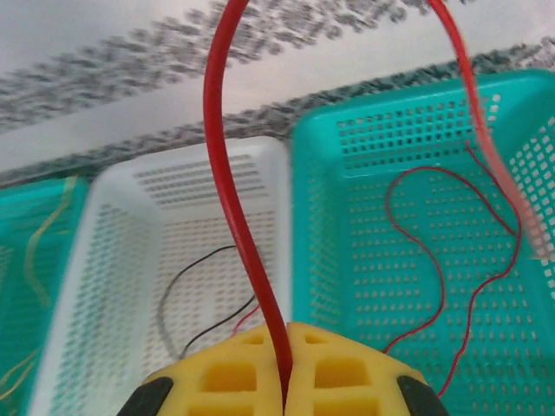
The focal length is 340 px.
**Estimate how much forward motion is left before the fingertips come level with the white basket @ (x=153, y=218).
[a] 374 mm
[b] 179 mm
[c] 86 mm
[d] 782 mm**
[a] 374 mm

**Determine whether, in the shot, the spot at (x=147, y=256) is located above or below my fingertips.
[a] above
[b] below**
[a] above

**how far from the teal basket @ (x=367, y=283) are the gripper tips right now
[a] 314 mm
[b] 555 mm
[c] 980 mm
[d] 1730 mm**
[a] 314 mm

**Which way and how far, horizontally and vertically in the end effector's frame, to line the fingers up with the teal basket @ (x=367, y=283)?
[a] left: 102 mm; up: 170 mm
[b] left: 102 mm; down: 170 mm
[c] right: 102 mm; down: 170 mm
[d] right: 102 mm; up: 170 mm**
[c] right: 102 mm; down: 170 mm

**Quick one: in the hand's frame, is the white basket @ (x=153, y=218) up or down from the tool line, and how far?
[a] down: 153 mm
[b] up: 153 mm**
[a] down: 153 mm

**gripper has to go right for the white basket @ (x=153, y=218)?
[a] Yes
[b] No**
[b] No

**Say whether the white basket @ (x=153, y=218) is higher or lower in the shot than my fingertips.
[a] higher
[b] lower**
[a] higher

